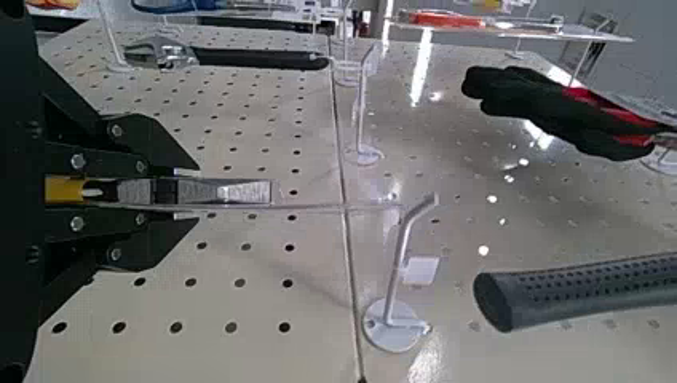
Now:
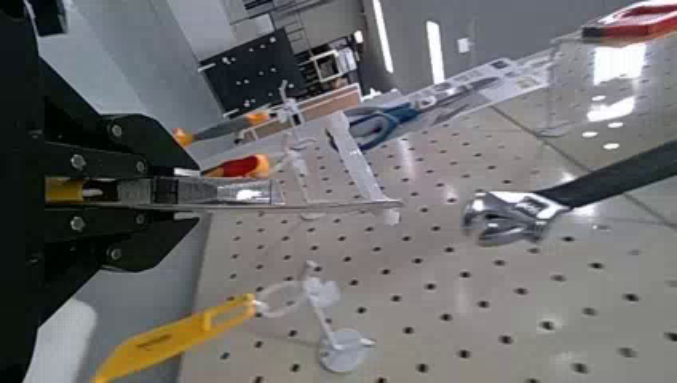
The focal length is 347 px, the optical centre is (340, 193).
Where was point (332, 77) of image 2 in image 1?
hidden
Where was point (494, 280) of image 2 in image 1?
[192, 137]
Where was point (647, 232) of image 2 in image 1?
[319, 146]
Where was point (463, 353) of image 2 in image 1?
hidden
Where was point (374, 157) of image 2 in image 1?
hidden
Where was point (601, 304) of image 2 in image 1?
[239, 166]
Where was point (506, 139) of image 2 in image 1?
[311, 76]
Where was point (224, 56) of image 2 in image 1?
out of view
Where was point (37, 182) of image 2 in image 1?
on the gripper
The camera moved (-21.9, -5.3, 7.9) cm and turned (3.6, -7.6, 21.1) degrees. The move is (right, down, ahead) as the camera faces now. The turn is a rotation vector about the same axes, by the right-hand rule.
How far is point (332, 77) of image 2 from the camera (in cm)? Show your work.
Same point in image 1: hidden, so can't triangulate
Estimated depth ≈ 589.7 cm
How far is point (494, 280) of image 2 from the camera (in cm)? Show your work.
Same point in image 1: (192, 137)
Lens distortion: small
With the camera's turn undone = (192, 137) rotated by (-3.6, 7.6, -21.1) degrees = (238, 207)
Shift in x = 238 − 494 = -256 px
Pixels from centre = 238 − 340 = -102 px
Depth = (focal length × move right − pixels from centre × move ahead) / shift = (347 × (-21.9) − (-102) × 7.9) / (-256) = (-7599.3 − (-805.8)) / (-256) = -6793.5 / (-256) = 26.5 cm
